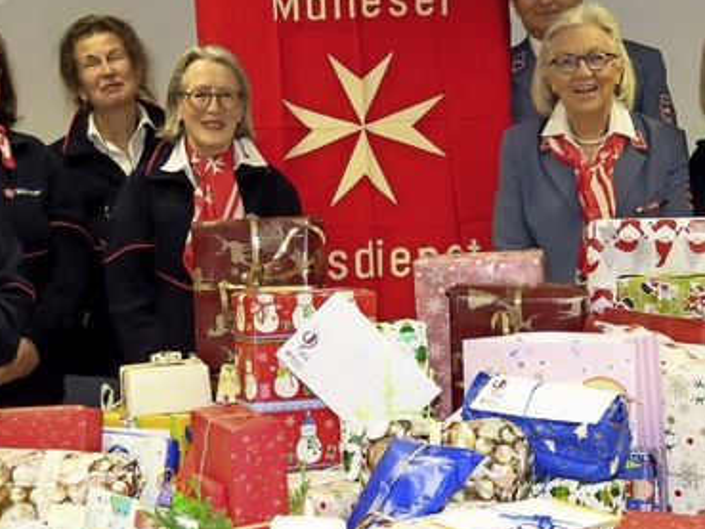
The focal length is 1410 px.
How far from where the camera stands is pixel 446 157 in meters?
4.05

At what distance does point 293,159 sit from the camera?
407cm

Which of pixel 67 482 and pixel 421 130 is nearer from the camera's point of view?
pixel 67 482

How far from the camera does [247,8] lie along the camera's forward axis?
4.05 m

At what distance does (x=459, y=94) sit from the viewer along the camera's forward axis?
405cm

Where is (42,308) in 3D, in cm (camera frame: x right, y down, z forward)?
(-81, 12, 375)

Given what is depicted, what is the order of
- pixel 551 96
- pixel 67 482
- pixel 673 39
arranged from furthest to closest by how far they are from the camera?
pixel 673 39 → pixel 551 96 → pixel 67 482

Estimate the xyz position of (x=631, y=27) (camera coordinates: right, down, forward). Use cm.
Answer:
(104, -88, 523)

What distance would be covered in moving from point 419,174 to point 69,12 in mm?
1975

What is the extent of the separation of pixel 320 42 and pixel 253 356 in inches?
75.2

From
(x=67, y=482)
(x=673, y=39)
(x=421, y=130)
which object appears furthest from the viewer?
(x=673, y=39)

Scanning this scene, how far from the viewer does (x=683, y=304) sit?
2.38 metres

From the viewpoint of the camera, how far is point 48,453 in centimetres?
208

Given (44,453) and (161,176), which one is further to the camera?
(161,176)

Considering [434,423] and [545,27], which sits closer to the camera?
[434,423]

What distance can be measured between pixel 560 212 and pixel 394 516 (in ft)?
5.24

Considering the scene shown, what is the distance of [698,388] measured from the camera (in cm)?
204

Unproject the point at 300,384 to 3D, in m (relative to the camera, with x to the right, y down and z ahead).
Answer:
(-0.08, 0.20, 2.33)

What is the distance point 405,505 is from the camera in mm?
1870

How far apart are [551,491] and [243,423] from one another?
43 centimetres

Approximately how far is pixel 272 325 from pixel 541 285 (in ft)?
1.53

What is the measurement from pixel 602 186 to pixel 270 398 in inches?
50.1

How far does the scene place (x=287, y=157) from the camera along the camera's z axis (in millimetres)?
4070
